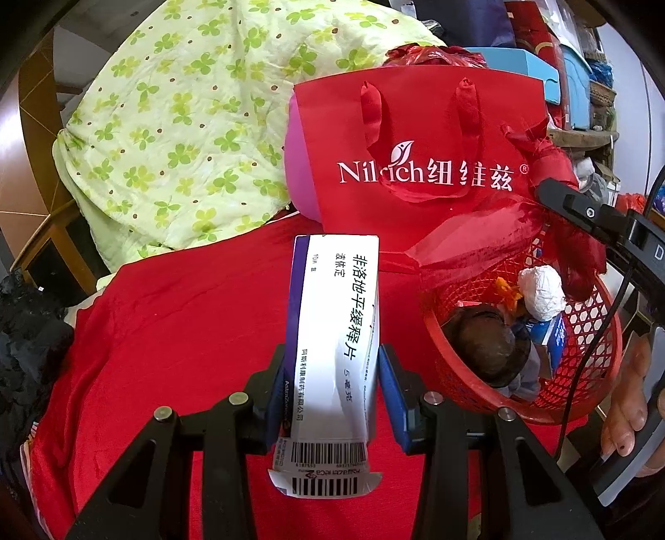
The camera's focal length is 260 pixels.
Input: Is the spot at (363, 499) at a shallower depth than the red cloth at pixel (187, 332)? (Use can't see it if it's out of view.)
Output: yes
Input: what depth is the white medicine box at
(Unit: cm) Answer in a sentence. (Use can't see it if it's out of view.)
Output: In this image, the depth of the white medicine box is roughly 10.8 cm.
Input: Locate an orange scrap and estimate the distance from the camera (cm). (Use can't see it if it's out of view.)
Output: (509, 290), 26.0 cm
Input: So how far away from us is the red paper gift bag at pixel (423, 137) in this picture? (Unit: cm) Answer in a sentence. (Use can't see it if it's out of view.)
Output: The z-distance from the camera to the red paper gift bag at pixel (423, 137) is 28.0 cm.
